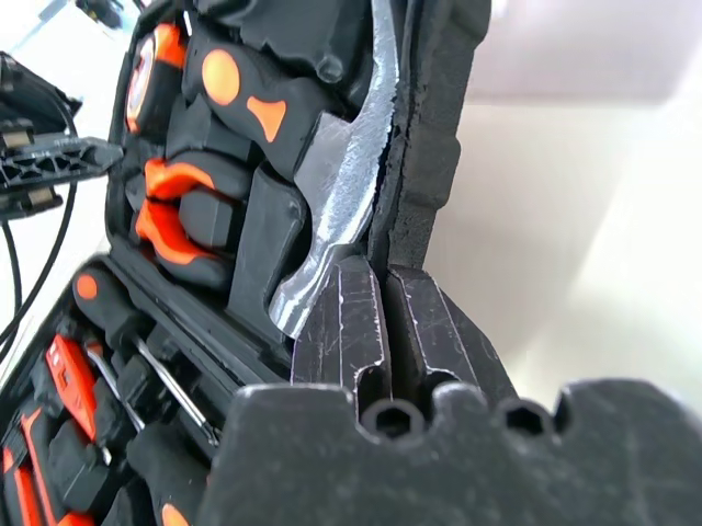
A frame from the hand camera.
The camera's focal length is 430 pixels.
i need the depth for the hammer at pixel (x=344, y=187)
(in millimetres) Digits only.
109
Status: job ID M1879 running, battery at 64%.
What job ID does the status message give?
The job ID is M1879.
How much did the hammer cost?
The photo doesn't show what the hammer cost, so I can't tell.
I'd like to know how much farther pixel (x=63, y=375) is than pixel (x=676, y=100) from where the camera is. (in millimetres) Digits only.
85
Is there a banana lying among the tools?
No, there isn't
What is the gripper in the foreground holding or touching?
The edge of a black tool case
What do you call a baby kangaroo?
A joey
